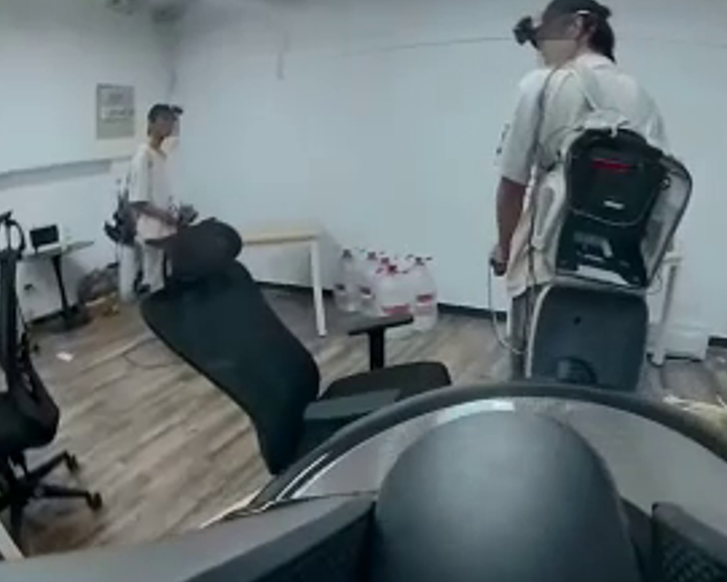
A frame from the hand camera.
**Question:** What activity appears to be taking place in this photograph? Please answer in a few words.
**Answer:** People standing and working with wearable equipment

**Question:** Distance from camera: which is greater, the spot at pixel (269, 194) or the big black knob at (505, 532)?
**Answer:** the spot at pixel (269, 194)

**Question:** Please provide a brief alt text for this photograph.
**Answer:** Two people in a white-walled room

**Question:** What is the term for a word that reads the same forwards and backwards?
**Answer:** A palindrome

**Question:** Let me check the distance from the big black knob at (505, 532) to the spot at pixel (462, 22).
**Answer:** 341 centimeters

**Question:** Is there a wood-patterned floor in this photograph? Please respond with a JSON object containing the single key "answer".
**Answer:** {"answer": "yes"}

